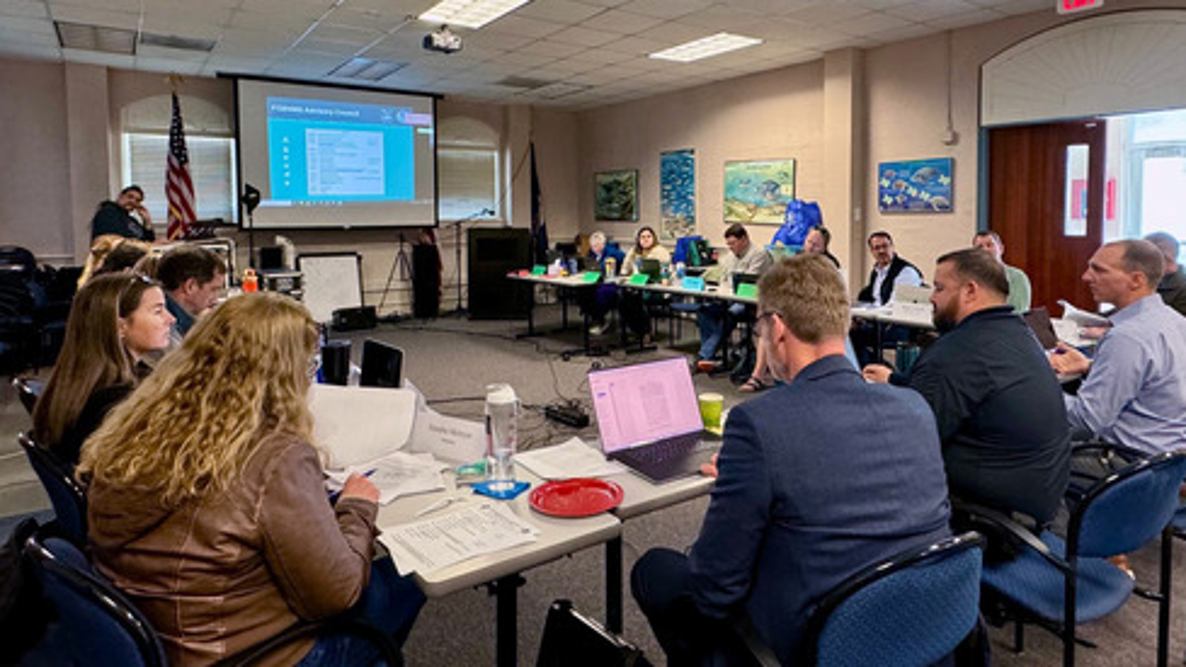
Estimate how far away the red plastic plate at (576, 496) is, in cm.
173.2
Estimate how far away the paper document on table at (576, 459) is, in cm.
199.9
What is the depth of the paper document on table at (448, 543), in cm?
154.5
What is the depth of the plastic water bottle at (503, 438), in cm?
190.4
